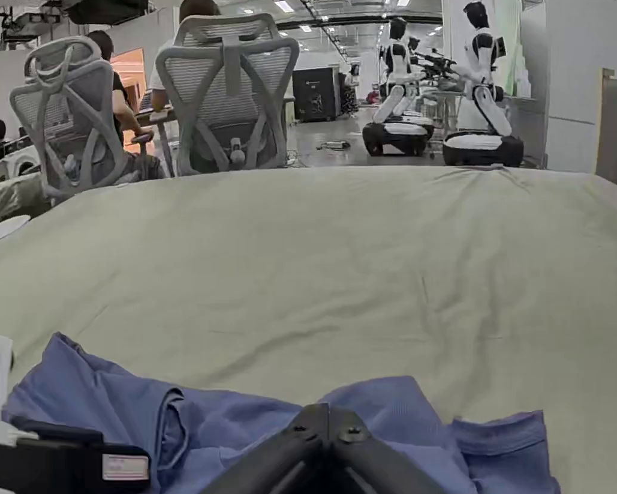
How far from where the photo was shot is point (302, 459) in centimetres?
7.6

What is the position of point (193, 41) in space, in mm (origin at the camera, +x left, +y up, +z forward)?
(401, 701, 998)

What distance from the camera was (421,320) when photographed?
34.7 cm

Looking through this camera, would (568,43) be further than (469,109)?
No

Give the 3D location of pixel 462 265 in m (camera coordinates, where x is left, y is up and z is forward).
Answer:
(-0.214, -0.024, 0.441)

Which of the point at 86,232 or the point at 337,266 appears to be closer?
the point at 337,266

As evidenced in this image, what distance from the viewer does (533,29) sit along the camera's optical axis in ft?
7.678

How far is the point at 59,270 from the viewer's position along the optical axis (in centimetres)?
55.6

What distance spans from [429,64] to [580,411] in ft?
10.848

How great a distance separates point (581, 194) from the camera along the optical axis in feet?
2.282

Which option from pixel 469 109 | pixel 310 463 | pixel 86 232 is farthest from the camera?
pixel 469 109

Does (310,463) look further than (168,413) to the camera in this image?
No

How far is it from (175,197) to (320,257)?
1.974 ft

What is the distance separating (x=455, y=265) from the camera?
444 millimetres

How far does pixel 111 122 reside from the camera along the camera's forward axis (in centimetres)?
133.4

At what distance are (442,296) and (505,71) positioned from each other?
330.2 cm

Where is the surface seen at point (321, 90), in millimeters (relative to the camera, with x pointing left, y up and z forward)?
(-228, 3318, 6797)

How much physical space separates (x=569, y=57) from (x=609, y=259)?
2868 mm

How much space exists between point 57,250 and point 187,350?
1.856 feet

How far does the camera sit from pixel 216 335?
0.356 meters

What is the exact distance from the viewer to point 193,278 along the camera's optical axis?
0.480 meters

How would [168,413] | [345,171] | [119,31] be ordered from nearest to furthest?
[168,413] → [345,171] → [119,31]

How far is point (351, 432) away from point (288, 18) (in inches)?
343.96
